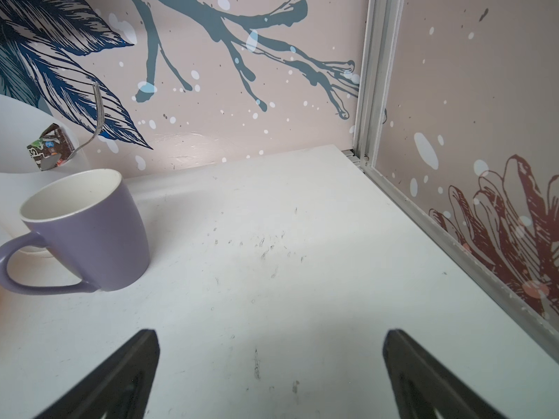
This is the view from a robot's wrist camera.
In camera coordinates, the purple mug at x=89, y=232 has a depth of 19.9 cm.
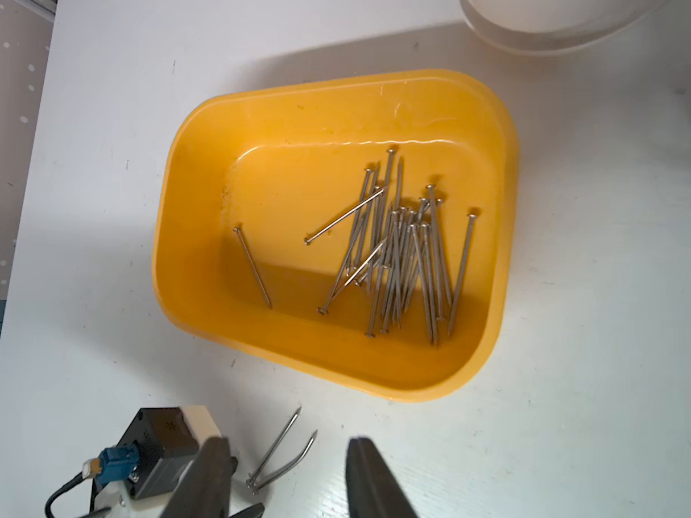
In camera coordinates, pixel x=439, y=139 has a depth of 26.6 cm.
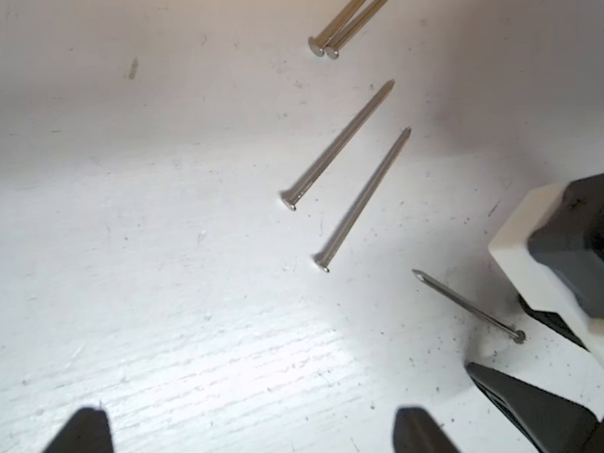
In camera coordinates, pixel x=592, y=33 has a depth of 28.2 cm.
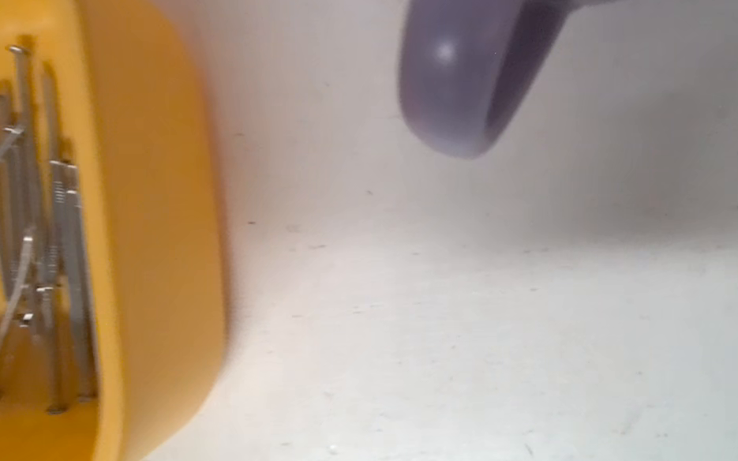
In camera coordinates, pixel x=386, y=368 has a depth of 17.0 cm.
